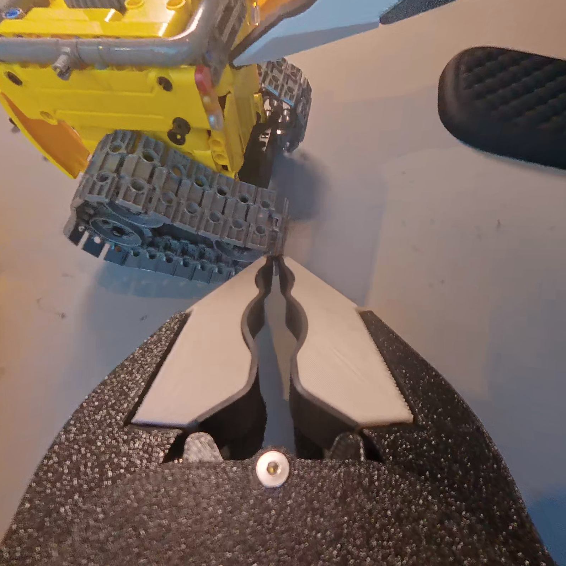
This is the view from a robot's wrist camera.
In camera coordinates, point (x=14, y=287) has a depth of 18.7 centimetres.
In camera coordinates, point (x=161, y=59) has a depth of 10.1 centimetres.
In camera coordinates, point (x=292, y=366) has a depth of 7.9 centimetres.
In camera coordinates, point (x=218, y=538) has a depth of 4.3 centimetres.
In camera coordinates, point (x=378, y=384) has a depth of 7.2 centimetres.
In camera coordinates, point (x=389, y=318) has a depth of 19.6 centimetres.
Along the camera's viewing axis, point (x=317, y=87) is 27.9 centimetres out.
Point (x=389, y=318) and point (x=161, y=59) sit about 18.1 centimetres from each other.
